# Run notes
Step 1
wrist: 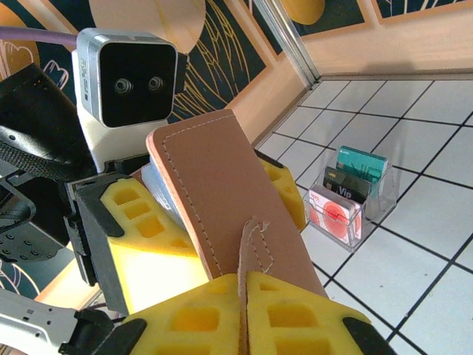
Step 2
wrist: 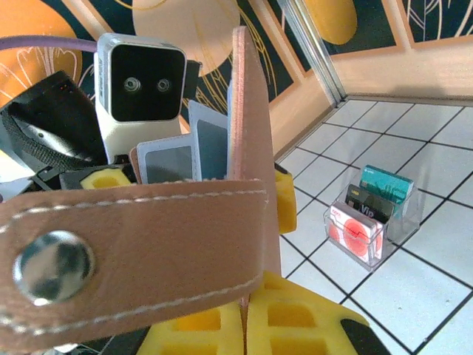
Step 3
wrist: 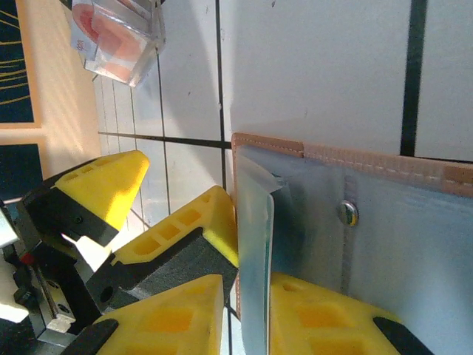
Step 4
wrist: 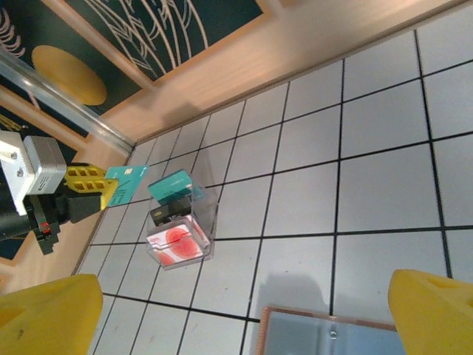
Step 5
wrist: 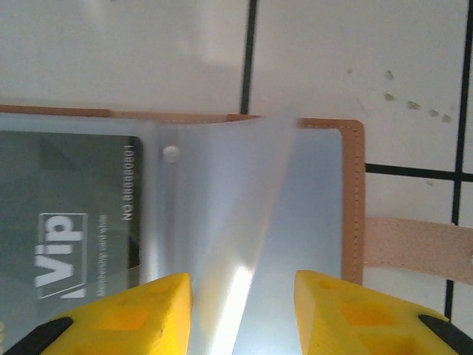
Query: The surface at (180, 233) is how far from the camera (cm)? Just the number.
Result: 11.1
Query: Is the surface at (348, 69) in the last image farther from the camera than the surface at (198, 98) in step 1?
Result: No.
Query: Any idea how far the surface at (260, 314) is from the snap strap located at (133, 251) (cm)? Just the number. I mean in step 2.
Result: 3.2
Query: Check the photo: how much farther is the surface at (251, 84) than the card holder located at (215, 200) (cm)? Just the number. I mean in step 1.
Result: 70.5
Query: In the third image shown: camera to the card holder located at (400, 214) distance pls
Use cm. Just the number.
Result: 7.5
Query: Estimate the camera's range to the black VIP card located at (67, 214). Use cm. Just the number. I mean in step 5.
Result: 10.3
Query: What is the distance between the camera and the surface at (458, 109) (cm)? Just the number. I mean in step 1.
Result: 45.3
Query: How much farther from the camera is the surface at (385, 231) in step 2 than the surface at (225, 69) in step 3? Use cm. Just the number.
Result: 24.1
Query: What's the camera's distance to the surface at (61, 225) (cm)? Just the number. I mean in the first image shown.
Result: 23.4
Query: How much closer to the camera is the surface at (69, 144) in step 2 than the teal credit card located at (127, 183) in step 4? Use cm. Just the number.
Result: 17.2
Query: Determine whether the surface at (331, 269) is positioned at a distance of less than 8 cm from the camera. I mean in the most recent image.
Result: No.
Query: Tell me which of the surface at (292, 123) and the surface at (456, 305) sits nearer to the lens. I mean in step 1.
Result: surface at (456, 305)
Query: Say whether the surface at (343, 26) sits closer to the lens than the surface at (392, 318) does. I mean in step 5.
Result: No.
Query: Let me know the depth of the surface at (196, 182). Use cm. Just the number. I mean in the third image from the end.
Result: 19.8
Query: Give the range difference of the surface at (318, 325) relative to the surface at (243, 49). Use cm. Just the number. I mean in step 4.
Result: -26.1
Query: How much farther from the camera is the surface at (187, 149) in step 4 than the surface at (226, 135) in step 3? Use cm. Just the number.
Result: 48.0
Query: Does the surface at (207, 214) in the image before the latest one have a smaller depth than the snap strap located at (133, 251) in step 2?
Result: No.
